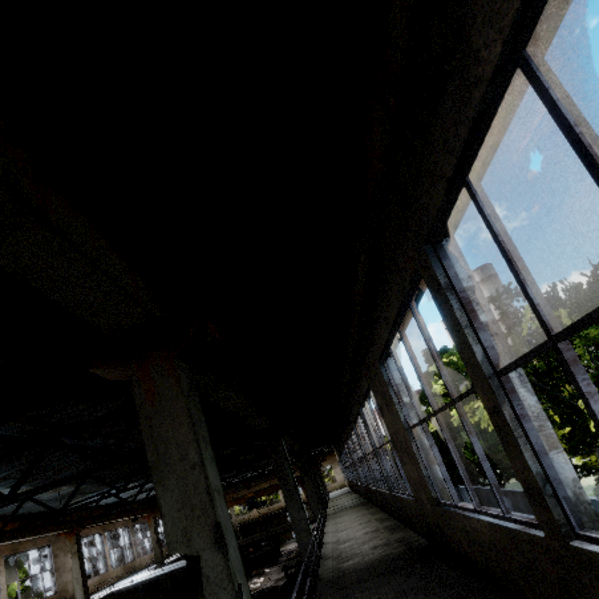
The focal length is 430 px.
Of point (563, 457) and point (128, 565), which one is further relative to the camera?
point (128, 565)

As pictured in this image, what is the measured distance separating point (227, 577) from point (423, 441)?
186 inches

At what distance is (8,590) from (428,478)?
50.5 meters

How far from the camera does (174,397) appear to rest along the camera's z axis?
3.90 m

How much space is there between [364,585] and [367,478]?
13.2m

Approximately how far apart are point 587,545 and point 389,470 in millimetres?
9034

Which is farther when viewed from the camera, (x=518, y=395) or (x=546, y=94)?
(x=518, y=395)

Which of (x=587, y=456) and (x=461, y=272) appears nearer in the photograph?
(x=461, y=272)

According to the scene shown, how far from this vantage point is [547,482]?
311cm

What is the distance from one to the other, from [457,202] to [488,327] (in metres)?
1.10

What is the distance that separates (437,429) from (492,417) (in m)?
23.5

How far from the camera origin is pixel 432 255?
395cm

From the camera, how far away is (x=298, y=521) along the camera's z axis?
11.3 meters

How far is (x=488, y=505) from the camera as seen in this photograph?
18.2m

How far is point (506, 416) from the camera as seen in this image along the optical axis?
334 centimetres

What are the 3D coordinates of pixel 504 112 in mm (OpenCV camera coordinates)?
(1183, -1061, 2599)

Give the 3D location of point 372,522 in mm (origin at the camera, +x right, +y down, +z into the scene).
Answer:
(2564, 7892, 14118)

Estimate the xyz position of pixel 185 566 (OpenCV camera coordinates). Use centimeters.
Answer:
(-661, 1546, 2290)

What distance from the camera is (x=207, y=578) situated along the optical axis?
3268mm

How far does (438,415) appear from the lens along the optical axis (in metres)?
5.46

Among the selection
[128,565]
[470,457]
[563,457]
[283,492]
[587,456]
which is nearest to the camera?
[563,457]

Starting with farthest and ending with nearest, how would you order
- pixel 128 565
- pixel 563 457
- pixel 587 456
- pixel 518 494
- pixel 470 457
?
pixel 128 565, pixel 470 457, pixel 518 494, pixel 587 456, pixel 563 457

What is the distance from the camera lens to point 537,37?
2197 millimetres
